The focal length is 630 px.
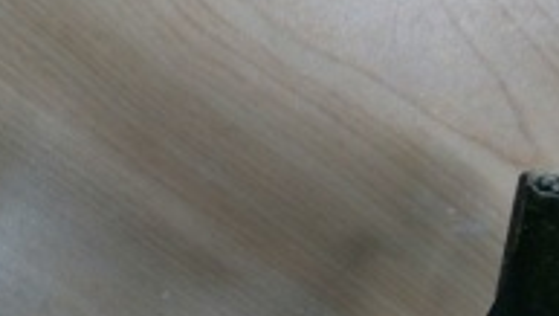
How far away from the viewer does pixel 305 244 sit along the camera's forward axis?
0.112 metres

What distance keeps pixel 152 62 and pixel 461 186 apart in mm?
57

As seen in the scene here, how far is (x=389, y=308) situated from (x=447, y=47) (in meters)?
0.047

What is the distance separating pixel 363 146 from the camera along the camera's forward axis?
0.355 feet

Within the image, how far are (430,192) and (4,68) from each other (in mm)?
74

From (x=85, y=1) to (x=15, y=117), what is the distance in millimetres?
22

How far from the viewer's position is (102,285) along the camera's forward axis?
4.23 inches

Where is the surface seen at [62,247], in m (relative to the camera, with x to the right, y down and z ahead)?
(-0.037, 0.015, 0.104)

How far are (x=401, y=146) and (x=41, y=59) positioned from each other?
0.197ft

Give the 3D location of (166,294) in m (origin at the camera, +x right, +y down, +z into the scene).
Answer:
(-0.020, 0.024, 0.110)

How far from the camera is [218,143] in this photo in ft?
0.339

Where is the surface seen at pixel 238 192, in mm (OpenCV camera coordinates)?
(-7, 6, 107)

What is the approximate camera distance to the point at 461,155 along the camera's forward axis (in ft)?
0.368

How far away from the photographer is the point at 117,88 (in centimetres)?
9.8

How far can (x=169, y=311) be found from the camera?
0.111m

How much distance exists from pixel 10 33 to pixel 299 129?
0.158 ft

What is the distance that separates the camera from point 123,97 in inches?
3.86

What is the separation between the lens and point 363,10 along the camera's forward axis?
101 millimetres
